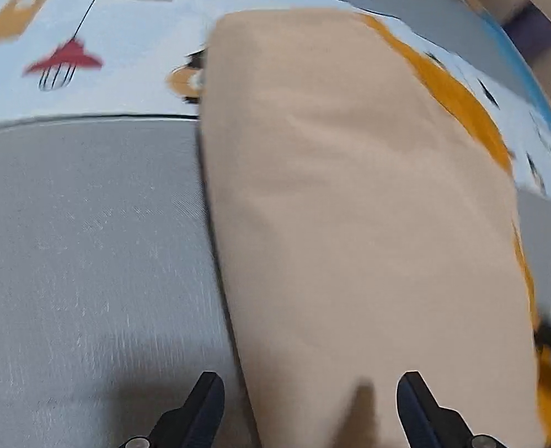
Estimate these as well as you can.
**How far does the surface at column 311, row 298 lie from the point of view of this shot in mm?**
156 millimeters.

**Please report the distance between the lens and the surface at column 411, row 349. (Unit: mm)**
159 millimeters.

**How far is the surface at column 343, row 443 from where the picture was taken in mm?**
136 millimeters.

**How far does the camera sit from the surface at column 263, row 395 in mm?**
154 millimeters.

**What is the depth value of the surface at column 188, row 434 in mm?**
73 millimeters.

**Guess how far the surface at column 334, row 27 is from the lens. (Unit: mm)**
224 millimeters.

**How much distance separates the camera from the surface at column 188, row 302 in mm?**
187 millimeters.

